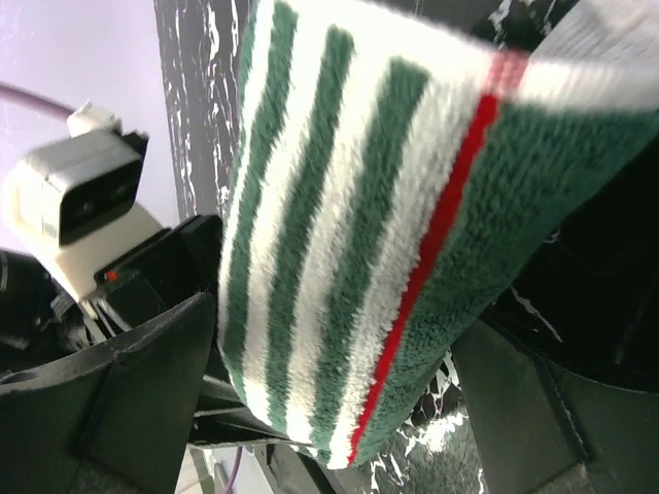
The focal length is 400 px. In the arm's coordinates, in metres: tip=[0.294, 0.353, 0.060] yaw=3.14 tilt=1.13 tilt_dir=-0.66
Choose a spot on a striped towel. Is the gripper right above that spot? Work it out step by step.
Striped towel: at (415, 154)
Where the gripper would land: (425, 280)
Offset right in the image ≈ 0.063 m (measured parallel to the ground, though from here the point appears left of the landing spot)
Offset up in the image ≈ 0.056 m
Image right, in the arm's axes = (cos(yaw), sin(yaw)) = (cos(3.14), sin(3.14)) = (-1.000, 0.002)
Image up, in the arm's axes = (-sin(yaw), cos(yaw)) = (-0.002, -1.000)
Move = offset right · image right + offset up · image up = 0.063 · (-1.000, 0.002) + 0.056 · (-0.002, -1.000) = (-0.063, -0.056) m
Goal = tip + move = (0.294, 0.353) + (-0.063, -0.056) = (0.231, 0.297) m
Distance to move = √((-0.063)² + (-0.056)²) = 0.084 m
Lined up (within 0.02 m)? 0.084 ≥ 0.02, so no
